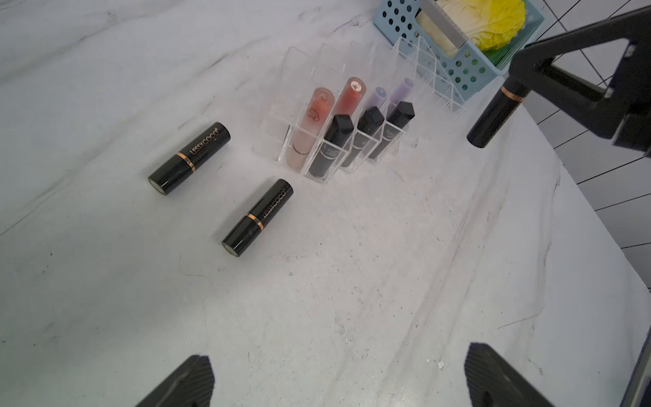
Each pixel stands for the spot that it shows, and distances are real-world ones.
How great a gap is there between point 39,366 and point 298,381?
170mm

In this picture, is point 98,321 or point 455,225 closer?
point 98,321

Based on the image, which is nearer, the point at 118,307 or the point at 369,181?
the point at 118,307

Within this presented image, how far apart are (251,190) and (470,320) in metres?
0.28

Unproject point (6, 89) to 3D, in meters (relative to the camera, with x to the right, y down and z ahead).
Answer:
(-0.251, -0.084, 0.212)

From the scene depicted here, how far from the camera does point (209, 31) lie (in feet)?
1.01

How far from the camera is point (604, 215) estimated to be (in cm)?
53.5

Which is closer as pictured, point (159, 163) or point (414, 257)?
point (159, 163)

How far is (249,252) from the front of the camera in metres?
0.24

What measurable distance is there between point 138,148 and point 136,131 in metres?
0.02

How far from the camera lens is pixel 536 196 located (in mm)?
443

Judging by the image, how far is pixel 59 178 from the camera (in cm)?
20.3

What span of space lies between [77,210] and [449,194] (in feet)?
1.28

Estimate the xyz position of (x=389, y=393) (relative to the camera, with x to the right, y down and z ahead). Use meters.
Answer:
(0.058, 0.161, 0.239)

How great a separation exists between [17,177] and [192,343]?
170 mm

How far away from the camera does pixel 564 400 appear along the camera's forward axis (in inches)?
12.39

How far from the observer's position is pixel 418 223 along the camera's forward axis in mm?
326

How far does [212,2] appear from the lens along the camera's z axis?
0.33 m

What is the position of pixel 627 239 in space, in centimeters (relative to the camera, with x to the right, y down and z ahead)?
(57.9, 6.5, 51.6)

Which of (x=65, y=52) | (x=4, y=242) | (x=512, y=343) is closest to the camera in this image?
(x=4, y=242)

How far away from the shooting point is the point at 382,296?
27.2 centimetres

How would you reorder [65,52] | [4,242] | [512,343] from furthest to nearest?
[512,343]
[65,52]
[4,242]

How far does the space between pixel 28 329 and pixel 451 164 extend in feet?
1.48
